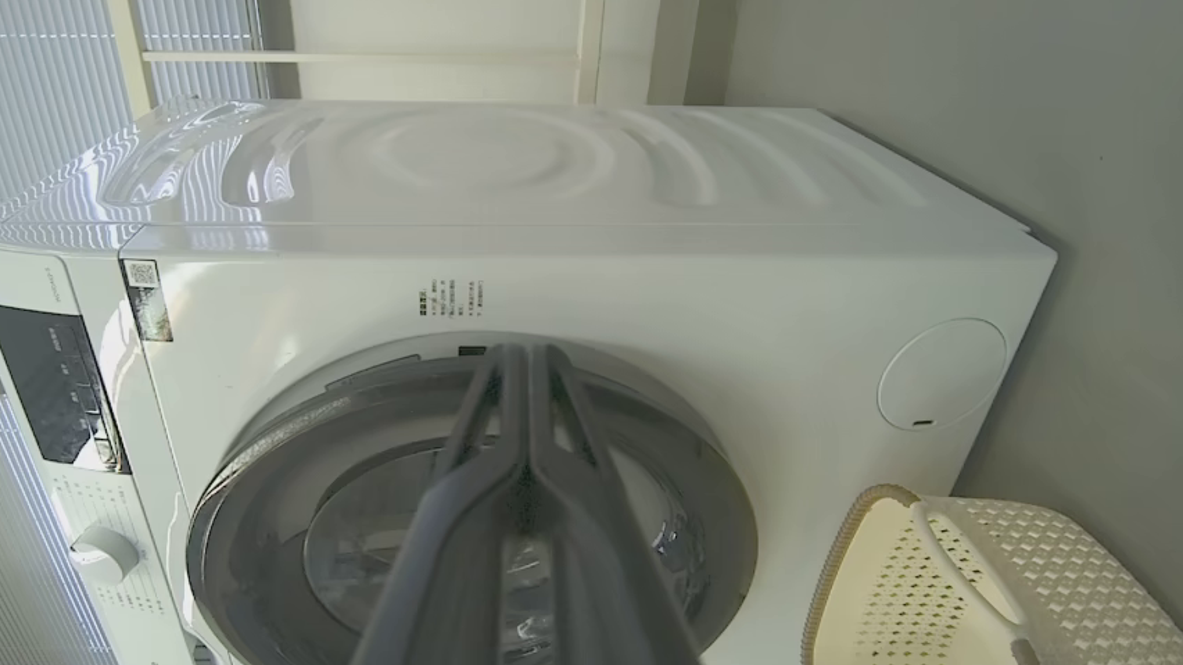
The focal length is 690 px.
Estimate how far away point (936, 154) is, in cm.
63.0
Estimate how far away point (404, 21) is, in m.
1.093
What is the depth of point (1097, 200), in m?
0.469
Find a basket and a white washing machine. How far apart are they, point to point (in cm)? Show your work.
Basket: pixel (971, 567), depth ≈ 43.3 cm
White washing machine: pixel (250, 285), depth ≈ 45.3 cm
Gap in the image plane ≈ 50.3 cm
Depth gap = 45.3 - 43.3 = 2.0 cm
Distance = √(gap in the image plane² + depth gap²) = √(50.3² + 2.0²) = 50.3 cm
